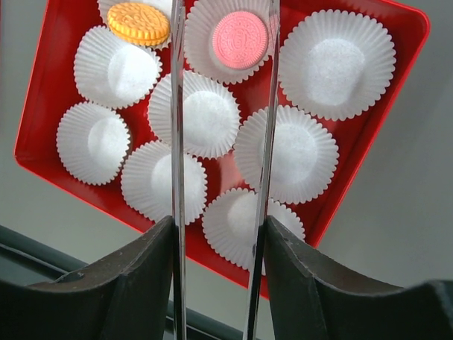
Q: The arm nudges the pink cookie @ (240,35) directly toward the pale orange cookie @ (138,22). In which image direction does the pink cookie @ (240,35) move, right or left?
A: Left.
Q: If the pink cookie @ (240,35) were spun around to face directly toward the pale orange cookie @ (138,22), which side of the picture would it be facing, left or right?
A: Left.
